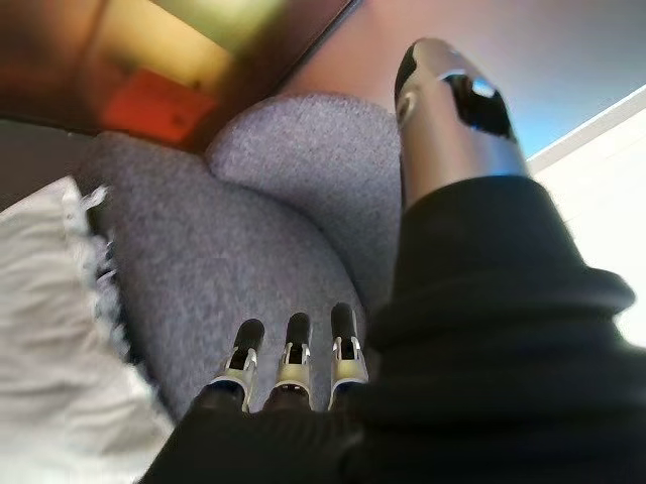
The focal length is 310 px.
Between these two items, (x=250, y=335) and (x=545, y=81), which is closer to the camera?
(x=250, y=335)

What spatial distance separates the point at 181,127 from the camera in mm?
998

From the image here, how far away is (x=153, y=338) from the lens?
0.356 metres

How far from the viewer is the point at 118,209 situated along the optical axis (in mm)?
413

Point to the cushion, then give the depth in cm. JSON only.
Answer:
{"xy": [61, 334], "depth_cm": 31.4}

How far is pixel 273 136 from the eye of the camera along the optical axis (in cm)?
56.4

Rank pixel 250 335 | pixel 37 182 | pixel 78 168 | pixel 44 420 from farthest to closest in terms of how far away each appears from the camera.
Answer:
1. pixel 37 182
2. pixel 78 168
3. pixel 44 420
4. pixel 250 335

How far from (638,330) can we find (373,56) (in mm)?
1475

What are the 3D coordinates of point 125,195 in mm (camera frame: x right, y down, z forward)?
(-261, -71, 420)

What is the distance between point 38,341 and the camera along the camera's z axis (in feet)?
1.000

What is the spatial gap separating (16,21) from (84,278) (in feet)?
1.940

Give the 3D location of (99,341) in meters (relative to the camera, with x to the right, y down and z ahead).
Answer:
(-0.228, 0.097, 0.324)

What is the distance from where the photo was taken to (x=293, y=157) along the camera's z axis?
2.031ft

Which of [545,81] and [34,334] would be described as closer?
[34,334]

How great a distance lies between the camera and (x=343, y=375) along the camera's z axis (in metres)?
0.110

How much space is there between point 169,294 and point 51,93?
68.6 centimetres

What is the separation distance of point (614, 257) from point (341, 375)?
1.598 metres

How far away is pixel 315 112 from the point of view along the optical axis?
1.862 ft
